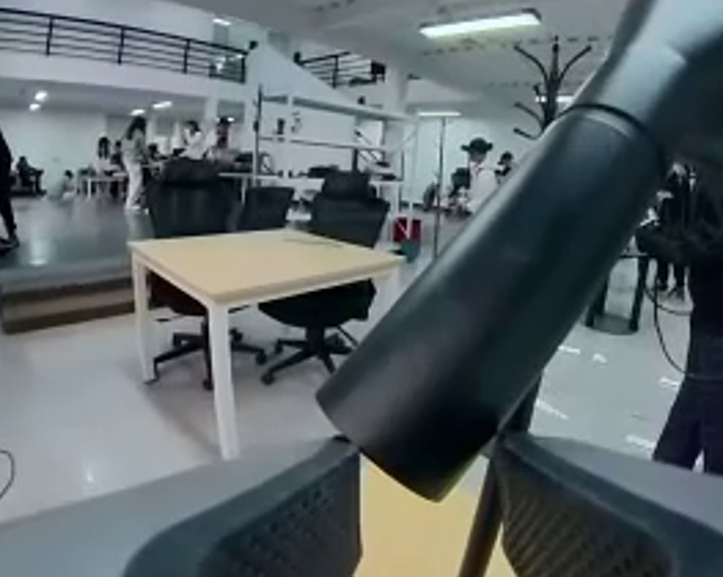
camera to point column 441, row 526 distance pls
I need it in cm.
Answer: approximately 53.5 cm
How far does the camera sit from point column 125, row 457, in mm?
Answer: approximately 1677 mm
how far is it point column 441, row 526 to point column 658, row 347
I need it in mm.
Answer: approximately 3171 mm
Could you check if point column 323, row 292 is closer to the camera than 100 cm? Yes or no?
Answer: no
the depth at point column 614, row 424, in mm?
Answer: approximately 1934 mm
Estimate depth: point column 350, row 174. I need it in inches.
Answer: approximately 94.9 in
